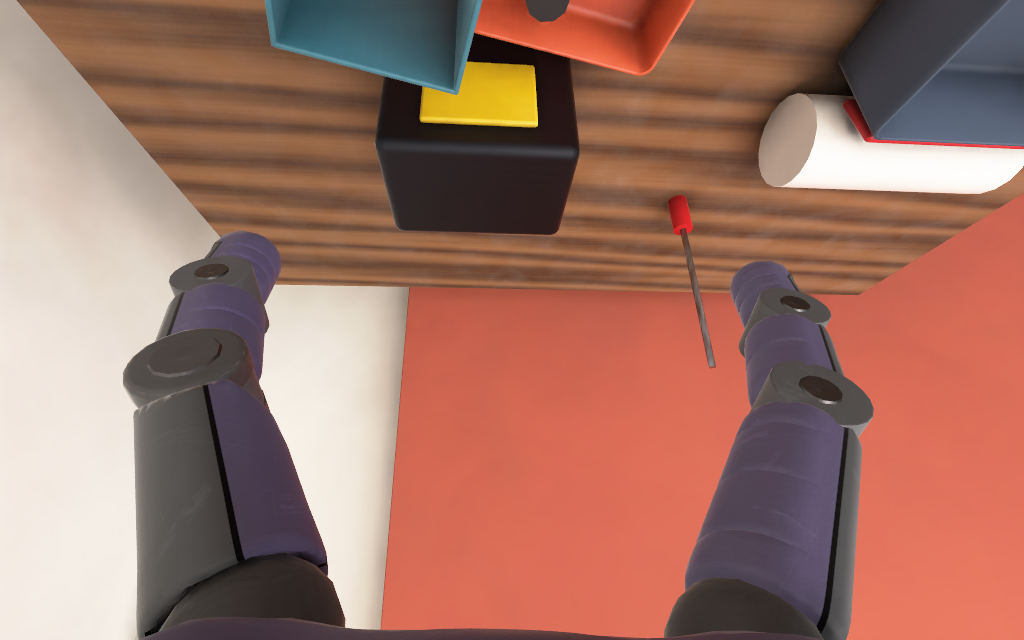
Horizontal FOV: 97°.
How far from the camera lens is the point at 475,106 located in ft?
1.024

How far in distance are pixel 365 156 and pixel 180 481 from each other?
18.66 inches

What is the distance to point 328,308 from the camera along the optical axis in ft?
2.975

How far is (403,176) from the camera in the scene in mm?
325

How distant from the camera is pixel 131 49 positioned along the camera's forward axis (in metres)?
0.370

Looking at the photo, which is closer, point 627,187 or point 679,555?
point 627,187

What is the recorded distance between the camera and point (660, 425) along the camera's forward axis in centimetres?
73.4

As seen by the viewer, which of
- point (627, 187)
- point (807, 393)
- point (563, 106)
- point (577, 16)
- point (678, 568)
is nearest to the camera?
point (807, 393)

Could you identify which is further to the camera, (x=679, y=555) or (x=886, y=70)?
(x=679, y=555)

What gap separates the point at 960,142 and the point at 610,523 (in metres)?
0.573

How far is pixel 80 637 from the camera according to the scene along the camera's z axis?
57.4 cm

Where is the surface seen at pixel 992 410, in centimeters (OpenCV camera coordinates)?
(82.7, 15.6, 78.9)

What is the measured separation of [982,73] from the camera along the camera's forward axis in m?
0.397

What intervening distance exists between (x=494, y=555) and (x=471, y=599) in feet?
0.198

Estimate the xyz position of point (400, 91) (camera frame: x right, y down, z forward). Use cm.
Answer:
(-7.8, -15.9, 31.9)

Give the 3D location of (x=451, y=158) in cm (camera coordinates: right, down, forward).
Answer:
(-4.1, -10.9, 31.0)

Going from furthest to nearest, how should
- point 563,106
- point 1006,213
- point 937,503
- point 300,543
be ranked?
point 1006,213 > point 937,503 > point 563,106 > point 300,543

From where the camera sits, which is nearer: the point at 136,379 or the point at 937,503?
the point at 136,379

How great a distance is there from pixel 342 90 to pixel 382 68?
213mm

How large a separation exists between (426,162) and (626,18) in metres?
0.197

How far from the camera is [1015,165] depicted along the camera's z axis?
0.404m

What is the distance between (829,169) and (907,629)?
0.670 m

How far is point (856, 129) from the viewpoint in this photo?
384mm
